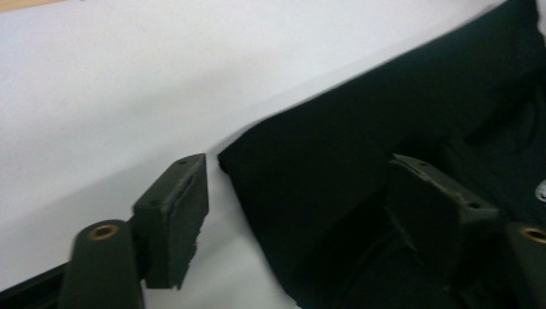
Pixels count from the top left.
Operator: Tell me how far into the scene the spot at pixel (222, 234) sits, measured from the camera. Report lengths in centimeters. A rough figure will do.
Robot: 14
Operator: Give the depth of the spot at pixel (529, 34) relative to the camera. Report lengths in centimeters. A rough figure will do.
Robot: 29
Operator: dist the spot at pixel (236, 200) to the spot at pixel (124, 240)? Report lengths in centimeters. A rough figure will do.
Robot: 9
